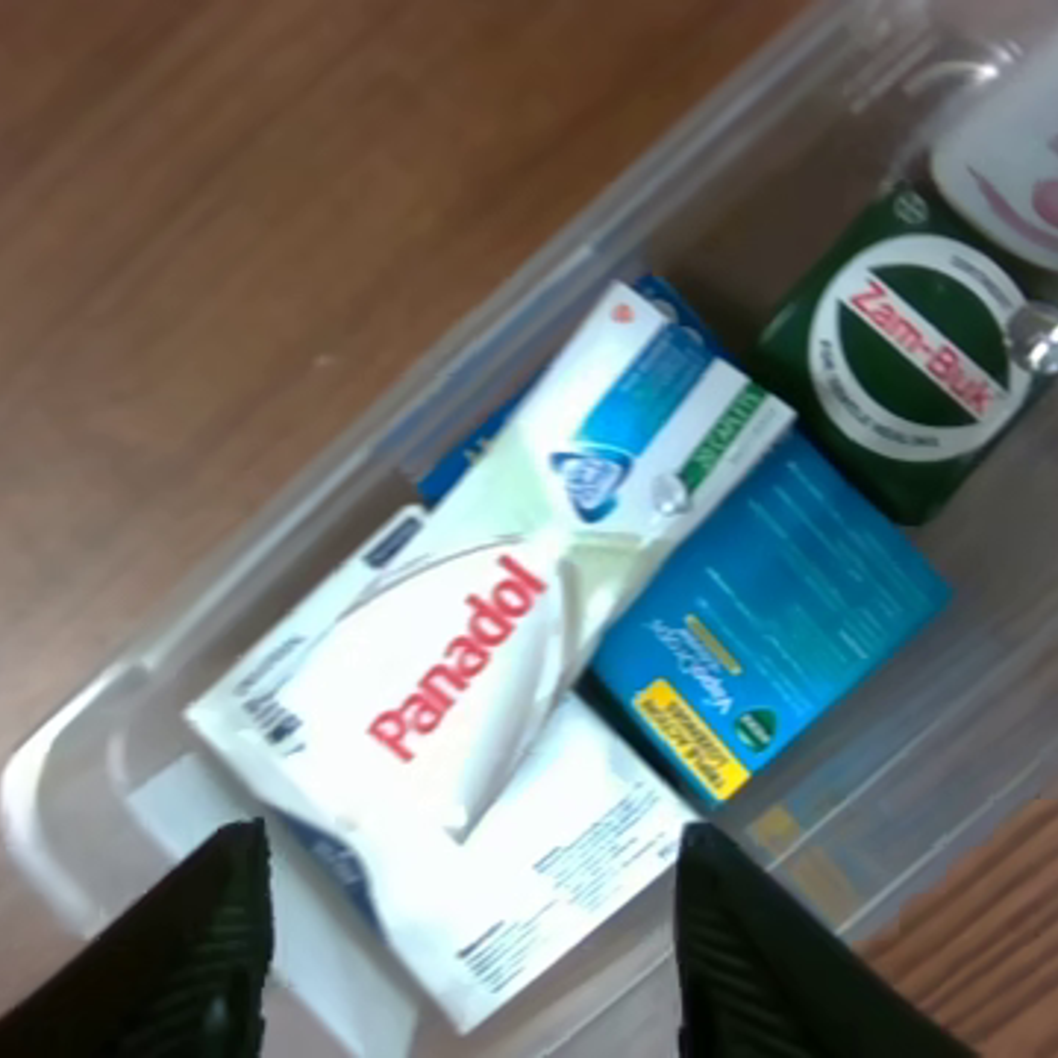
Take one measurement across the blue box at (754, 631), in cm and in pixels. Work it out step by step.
True size ≈ 7.9 cm
Edges: (647, 745), (872, 508)
Size in pixels = √((872 - 647)² + (745 - 508)²) = 327 px
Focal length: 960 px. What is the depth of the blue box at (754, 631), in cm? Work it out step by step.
Distance from the camera = focal length × true size / size in pixels = 960 × 7.9 / 327 = 23.2 cm
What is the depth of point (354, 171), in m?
0.274
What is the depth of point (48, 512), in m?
0.283
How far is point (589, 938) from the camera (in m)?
0.274
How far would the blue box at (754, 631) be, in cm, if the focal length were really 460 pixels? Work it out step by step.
Distance from the camera = focal length × true size / size in pixels = 460 × 7.9 / 327 = 11.1 cm
